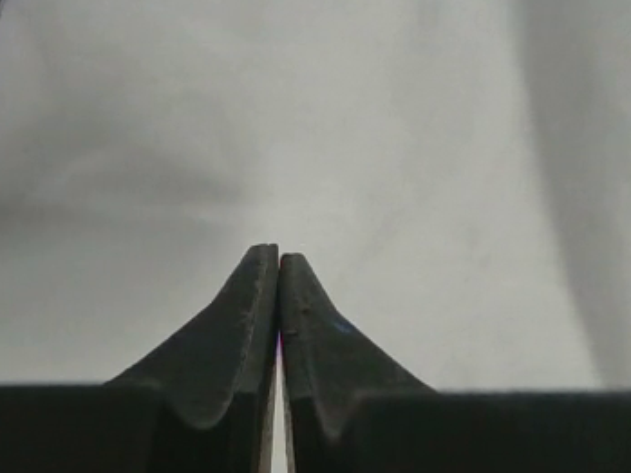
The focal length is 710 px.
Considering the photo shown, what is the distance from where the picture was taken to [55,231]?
15.4 cm

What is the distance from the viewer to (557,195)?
201 millimetres

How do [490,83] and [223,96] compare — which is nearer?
[223,96]

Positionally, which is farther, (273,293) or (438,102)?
(438,102)

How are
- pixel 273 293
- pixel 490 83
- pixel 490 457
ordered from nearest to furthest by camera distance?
pixel 490 457
pixel 273 293
pixel 490 83

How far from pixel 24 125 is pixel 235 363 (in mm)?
79

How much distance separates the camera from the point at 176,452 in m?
0.04

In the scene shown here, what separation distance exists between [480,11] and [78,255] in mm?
106

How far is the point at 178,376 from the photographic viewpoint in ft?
0.27

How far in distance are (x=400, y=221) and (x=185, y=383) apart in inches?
4.51

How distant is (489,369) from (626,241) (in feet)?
0.19

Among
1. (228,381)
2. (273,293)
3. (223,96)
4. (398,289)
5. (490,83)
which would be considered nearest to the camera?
(228,381)

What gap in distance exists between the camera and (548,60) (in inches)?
6.73

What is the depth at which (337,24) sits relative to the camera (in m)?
0.15

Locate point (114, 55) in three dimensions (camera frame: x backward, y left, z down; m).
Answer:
(-0.135, 0.039, -0.036)

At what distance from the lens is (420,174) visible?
0.587ft

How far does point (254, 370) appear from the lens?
0.09 m

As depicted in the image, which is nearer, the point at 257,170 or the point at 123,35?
the point at 123,35

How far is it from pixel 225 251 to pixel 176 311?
21 millimetres

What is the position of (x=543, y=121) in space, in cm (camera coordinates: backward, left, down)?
(-18.2, -5.8, -3.0)

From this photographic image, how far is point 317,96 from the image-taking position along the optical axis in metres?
0.16

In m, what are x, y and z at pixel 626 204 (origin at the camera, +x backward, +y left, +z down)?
(-0.213, -0.092, -0.010)
